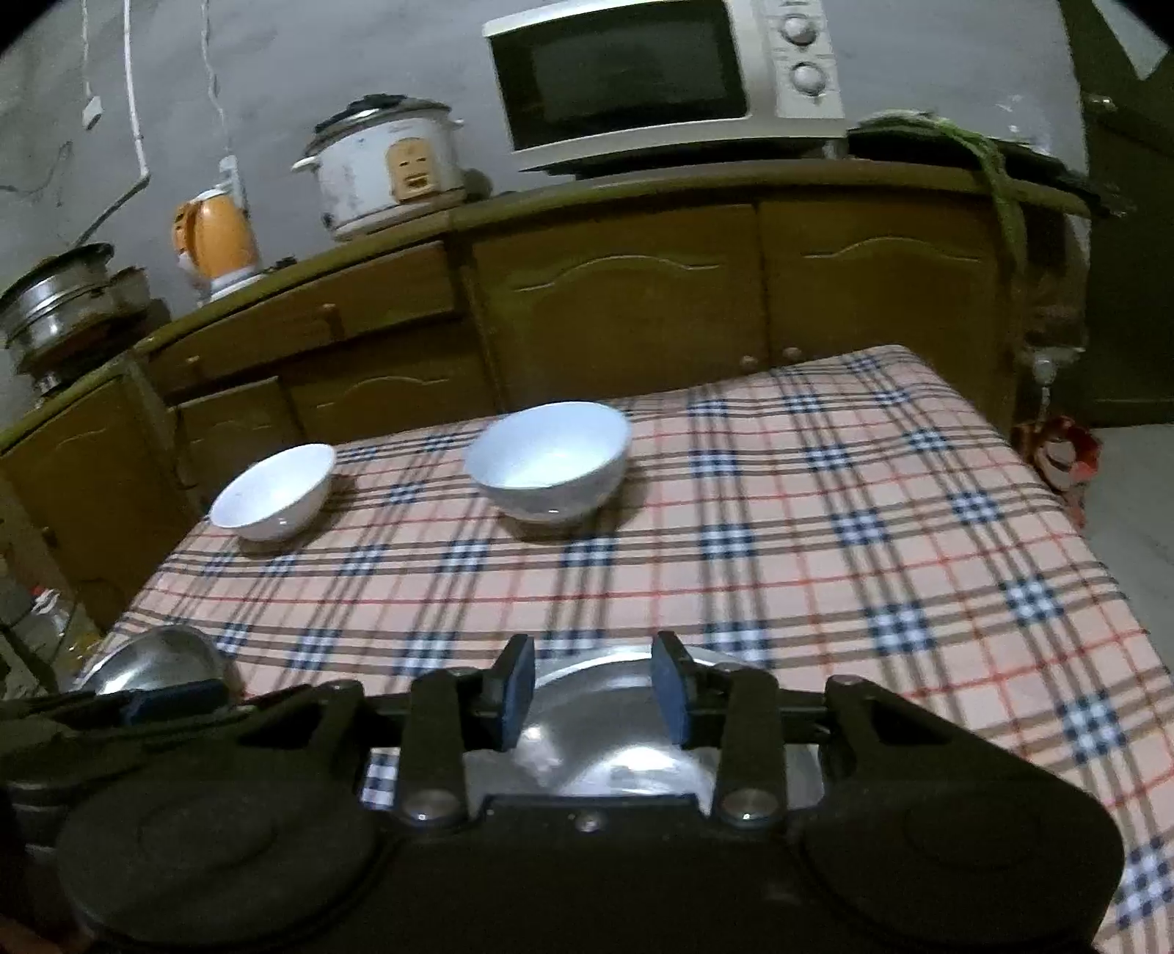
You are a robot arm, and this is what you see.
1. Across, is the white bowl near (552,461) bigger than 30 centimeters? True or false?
false
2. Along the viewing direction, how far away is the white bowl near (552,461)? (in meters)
The depth is 0.467 meters.
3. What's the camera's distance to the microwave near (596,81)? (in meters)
That's 0.538 meters.
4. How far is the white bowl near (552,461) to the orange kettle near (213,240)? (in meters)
roughly 0.899 meters
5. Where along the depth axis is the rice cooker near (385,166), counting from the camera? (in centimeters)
The depth is 69.9 centimeters.
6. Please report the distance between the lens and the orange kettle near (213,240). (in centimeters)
76.8 centimeters from the camera.
